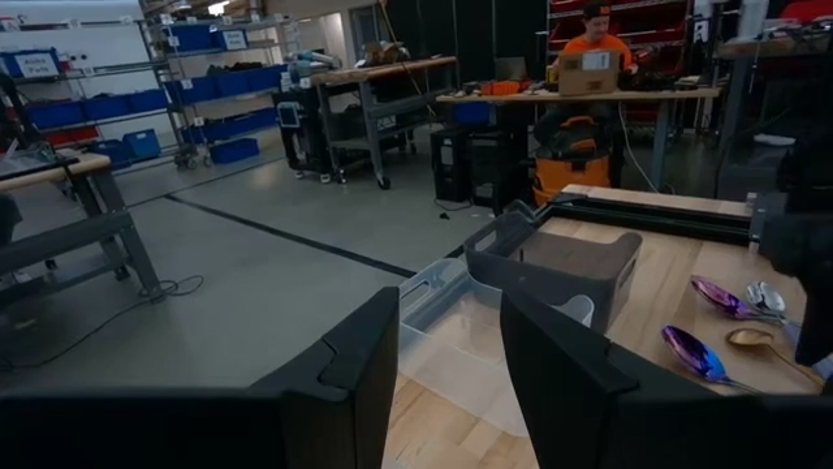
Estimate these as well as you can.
In this image, is the iridescent spoon at (698, 357) less than 20 centimetres from the tips of the fingers? Format: JSON
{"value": false}
